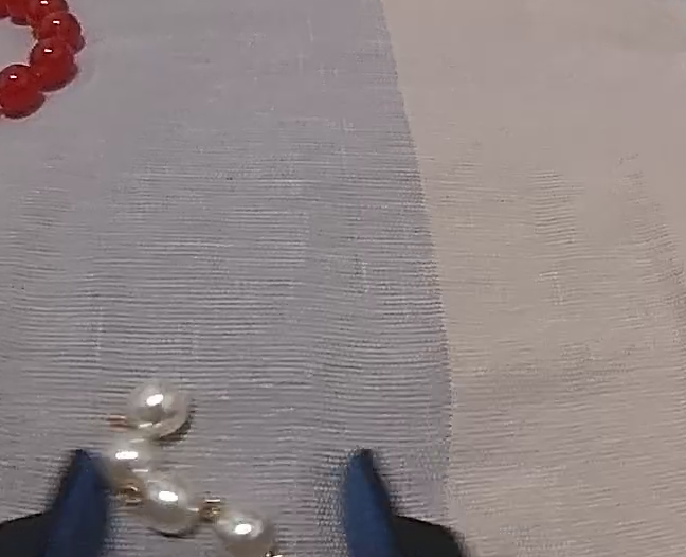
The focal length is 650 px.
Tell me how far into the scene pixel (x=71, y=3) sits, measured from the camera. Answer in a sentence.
Pixel (x=71, y=3) appears at a camera distance of 0.190 m.
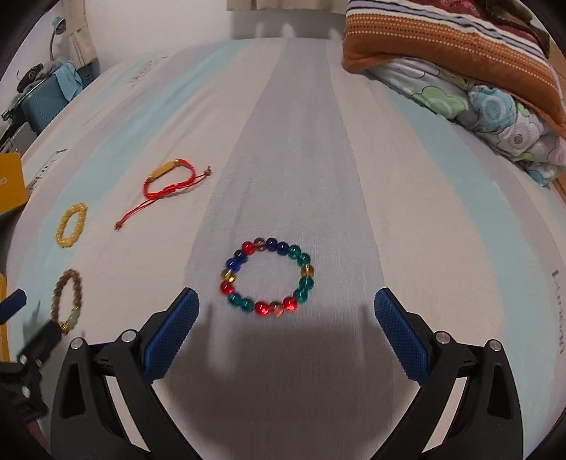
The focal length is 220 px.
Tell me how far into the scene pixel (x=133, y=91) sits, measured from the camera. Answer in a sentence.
Pixel (x=133, y=91) appears at a camera distance of 0.429 m.
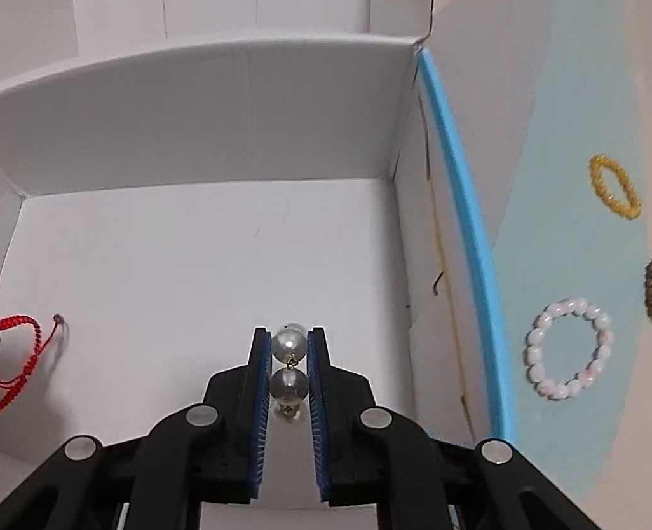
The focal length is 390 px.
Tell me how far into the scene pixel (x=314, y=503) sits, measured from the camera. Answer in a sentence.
Pixel (x=314, y=503) appears at a camera distance of 0.196 m.
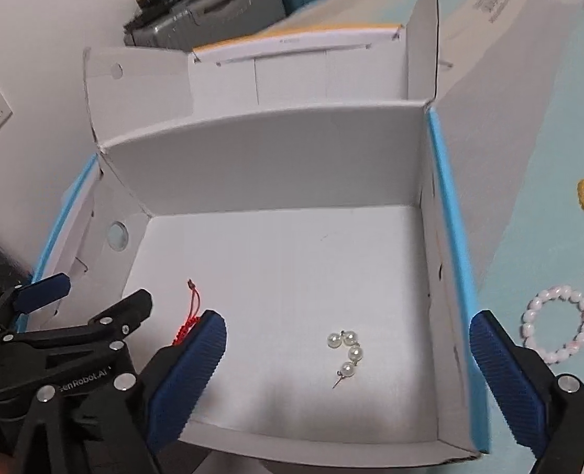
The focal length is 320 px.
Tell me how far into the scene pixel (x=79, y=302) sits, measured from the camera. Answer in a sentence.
Pixel (x=79, y=302) appears at a camera distance of 0.271 m.
